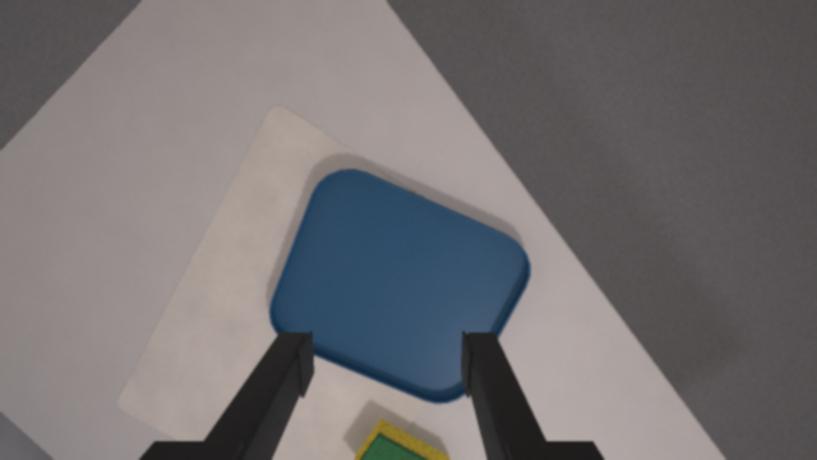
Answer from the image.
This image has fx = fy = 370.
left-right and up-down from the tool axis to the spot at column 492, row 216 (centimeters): right: 9.2, up: 2.5
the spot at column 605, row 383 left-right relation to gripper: right
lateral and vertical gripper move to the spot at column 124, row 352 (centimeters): left: 30.7, down: 13.2
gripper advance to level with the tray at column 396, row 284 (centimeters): 21.1
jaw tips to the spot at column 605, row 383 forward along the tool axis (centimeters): 20.6
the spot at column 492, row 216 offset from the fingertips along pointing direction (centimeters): 21.0
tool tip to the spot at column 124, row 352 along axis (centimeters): 22.7
